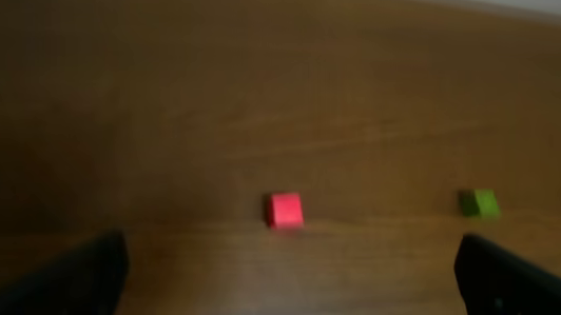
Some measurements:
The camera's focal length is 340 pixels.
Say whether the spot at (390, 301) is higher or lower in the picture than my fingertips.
Lower

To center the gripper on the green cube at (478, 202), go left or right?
Right

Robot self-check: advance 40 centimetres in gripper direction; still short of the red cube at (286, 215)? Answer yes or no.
No

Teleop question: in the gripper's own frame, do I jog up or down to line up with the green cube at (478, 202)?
Down

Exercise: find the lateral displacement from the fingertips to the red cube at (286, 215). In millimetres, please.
13 millimetres left

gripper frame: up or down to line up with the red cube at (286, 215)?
Down

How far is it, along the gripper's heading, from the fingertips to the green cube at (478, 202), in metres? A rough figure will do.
0.24 metres

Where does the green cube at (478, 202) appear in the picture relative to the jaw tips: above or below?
Above

